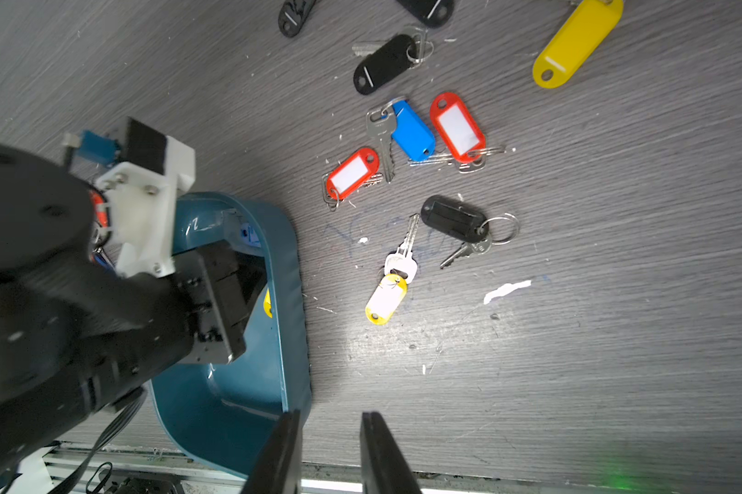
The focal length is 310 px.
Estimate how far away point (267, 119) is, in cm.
27.8
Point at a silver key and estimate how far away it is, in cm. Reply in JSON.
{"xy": [479, 247], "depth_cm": 22.6}
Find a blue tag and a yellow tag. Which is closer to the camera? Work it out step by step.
Blue tag: pixel (412, 134), depth ~ 22.5 cm
Yellow tag: pixel (593, 19), depth ~ 17.4 cm
Depths: 17.4 < 22.5
Closer: yellow tag
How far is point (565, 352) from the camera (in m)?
0.220
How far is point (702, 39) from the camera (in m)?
0.163
